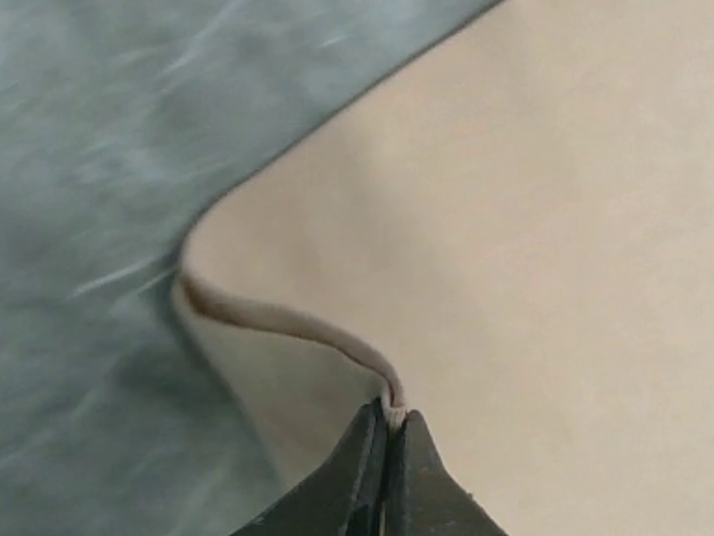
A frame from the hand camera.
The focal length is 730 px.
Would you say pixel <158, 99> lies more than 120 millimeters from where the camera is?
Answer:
Yes
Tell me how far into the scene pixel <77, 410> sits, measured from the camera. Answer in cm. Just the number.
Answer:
19.5
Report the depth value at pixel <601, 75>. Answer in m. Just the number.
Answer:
0.272
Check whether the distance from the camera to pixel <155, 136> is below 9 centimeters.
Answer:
No
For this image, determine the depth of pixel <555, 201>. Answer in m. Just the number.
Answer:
0.275
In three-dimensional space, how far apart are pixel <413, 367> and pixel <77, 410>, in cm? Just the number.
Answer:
11.1
